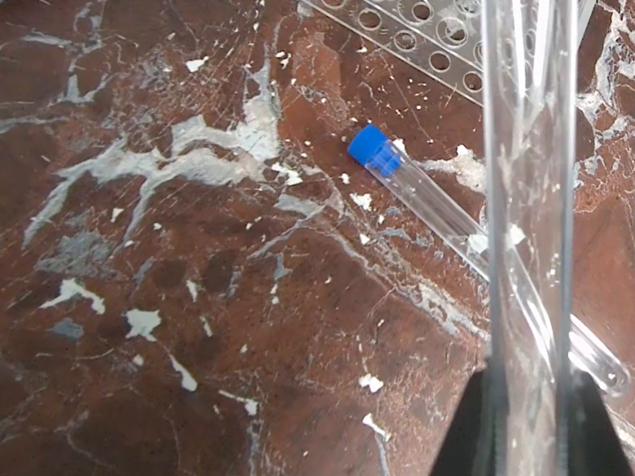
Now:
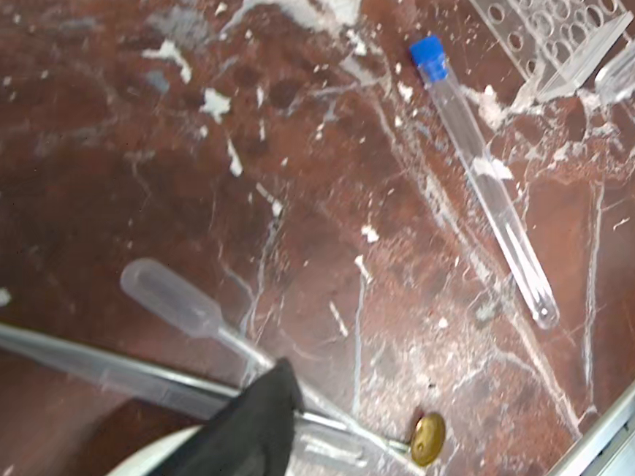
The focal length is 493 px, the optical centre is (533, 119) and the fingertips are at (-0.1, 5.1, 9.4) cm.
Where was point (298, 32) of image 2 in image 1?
[215, 195]
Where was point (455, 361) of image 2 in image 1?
out of view
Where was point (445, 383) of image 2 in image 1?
out of view
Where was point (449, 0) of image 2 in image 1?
[381, 72]
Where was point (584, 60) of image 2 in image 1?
[562, 62]
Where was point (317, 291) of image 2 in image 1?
out of view
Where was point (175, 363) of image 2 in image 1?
out of view
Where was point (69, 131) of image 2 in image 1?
out of view
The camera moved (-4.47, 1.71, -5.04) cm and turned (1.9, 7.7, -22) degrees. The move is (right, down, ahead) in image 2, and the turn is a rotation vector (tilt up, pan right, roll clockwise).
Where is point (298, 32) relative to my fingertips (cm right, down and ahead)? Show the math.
Match in image 1: (215, 195)
Lens distortion: small
Without the rotation = (215, 195) rotated by (-1.9, -7.7, 22) degrees = (103, 68)
Parallax in x = 103 − 298 = -195 px
Pixels from centre = 103 − 533 = -430 px
Depth = (focal length × move right − pixels from centre × move ahead) ÷ parallax = (493 × (-4.47) − (-430) × (-5.04)) ÷ (-195) = (-2203.71 − 2167.2) ÷ (-195) = -4370.91 ÷ (-195) = 22.4 cm
Right of the camera ≈ -10.7 cm
Down from the camera ≈ -3.7 cm
Offset = (right, down, depth) − fingertips = (-10.7, -3.7, 22.4) − (-0.1, 5.1, 9.4) = (-10.6, -8.8, 13.0) cm
Would closing now pinch that exact spot? no
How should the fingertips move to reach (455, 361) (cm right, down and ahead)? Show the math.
Match in image 1: out of view, so can't triangulate
Estimated depth ≈ 24.1 cm
Right of the camera ≈ -3.8 cm
Down from the camera ≈ 11.1 cm
Offset = (right, down, depth) − fingertips = (-3.8, 11.1, 24.1) − (-0.1, 5.1, 9.4) = (-3.7, 6.0, 14.7) cm
Would closing now pinch that exact spot? no
